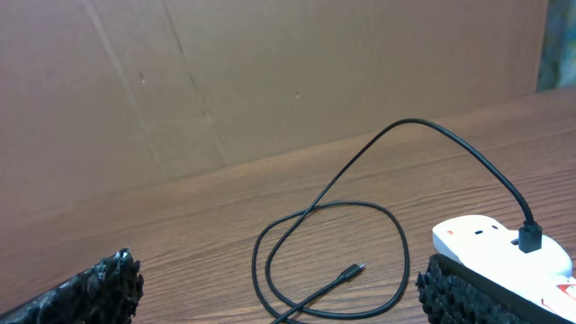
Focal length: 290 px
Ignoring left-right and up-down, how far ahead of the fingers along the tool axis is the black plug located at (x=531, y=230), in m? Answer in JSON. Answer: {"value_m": 0.097}
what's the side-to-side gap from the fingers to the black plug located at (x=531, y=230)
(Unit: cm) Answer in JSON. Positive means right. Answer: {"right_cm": 17.5}
